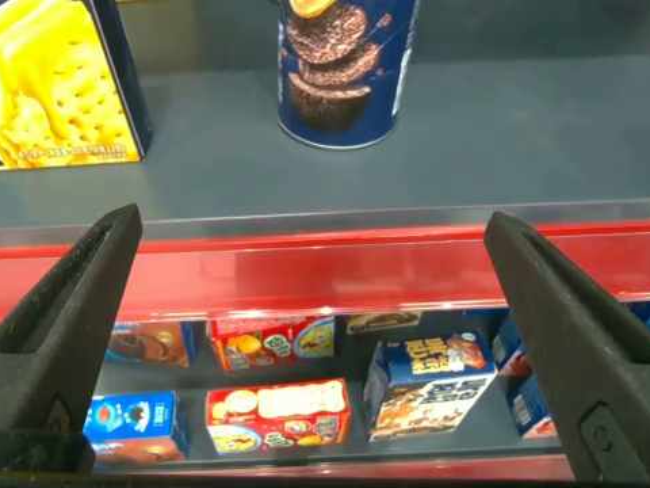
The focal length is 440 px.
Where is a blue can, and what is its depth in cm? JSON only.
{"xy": [345, 38], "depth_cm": 19.7}
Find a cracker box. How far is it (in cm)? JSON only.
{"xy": [279, 415], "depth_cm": 41.2}
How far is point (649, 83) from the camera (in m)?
0.268
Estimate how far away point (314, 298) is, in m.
0.222
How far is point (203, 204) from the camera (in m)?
0.219
